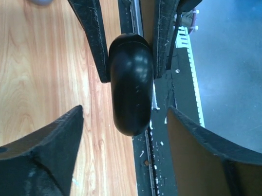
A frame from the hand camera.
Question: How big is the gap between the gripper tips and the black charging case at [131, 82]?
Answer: 1.8 inches.

